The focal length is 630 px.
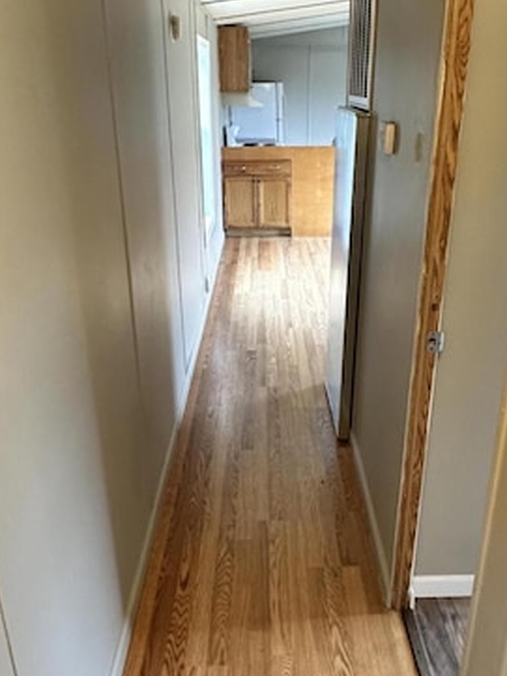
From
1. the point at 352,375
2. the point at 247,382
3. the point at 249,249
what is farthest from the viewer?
the point at 249,249

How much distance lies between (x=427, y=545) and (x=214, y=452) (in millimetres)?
1245

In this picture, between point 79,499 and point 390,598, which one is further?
point 390,598

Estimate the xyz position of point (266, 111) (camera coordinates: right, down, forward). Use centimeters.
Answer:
(20, -278, 781)

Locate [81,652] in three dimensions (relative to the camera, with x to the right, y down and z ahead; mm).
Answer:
(-413, 774, 1550)

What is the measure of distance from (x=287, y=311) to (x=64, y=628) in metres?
3.45

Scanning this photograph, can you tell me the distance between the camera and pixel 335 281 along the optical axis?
10.1ft

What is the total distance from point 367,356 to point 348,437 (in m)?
0.58

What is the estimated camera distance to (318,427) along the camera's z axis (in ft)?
10.5

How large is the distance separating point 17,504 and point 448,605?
1585 millimetres

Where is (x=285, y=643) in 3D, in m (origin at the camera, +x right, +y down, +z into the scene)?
(0.11, 0.99, 2.01)

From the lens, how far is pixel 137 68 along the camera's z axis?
2304 millimetres

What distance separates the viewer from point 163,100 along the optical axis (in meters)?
2.91

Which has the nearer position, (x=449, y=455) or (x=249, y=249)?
(x=449, y=455)

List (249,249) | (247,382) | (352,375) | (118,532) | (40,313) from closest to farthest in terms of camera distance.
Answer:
1. (40,313)
2. (118,532)
3. (352,375)
4. (247,382)
5. (249,249)

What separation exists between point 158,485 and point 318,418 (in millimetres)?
1046

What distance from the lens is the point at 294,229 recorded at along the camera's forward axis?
268 inches

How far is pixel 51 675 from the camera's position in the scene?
134cm

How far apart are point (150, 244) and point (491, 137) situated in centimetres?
135

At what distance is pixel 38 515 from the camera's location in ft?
4.14

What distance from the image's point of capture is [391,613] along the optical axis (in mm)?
2107

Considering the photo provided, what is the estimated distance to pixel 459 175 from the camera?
5.45 ft

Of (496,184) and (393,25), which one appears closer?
(496,184)
